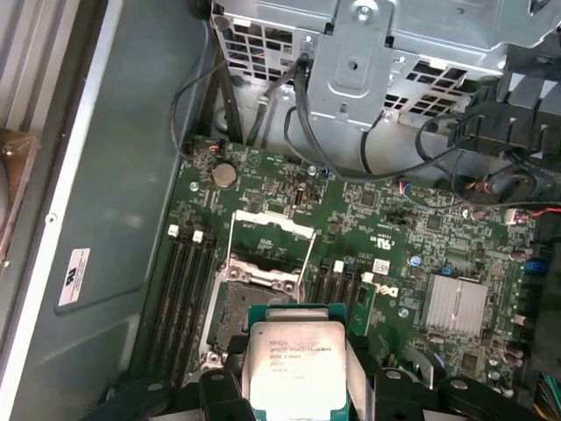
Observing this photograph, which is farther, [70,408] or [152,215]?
[152,215]

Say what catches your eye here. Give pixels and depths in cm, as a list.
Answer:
- cpu cover (273,218): 29.3 cm
- silver heatsink (455,307): 27.8 cm

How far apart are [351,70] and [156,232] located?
0.193m

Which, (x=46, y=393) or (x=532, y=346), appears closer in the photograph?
(x=46, y=393)

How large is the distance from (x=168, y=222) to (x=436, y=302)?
23.0 cm

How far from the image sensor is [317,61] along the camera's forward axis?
0.219 metres

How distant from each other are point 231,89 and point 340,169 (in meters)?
0.120

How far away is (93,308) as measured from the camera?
212mm

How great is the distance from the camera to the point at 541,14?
0.592ft

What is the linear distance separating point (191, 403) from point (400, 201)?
0.790ft

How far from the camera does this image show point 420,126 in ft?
1.038

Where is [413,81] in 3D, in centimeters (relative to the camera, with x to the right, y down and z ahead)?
(9.9, -9.8, 25.3)

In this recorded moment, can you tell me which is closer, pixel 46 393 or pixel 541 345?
pixel 46 393

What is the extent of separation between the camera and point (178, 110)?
10.68 inches

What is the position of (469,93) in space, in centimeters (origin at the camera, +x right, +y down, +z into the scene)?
(13.9, -8.8, 25.1)

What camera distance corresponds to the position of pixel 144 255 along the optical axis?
0.273m

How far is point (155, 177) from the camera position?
261 millimetres

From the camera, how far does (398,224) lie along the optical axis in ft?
0.955
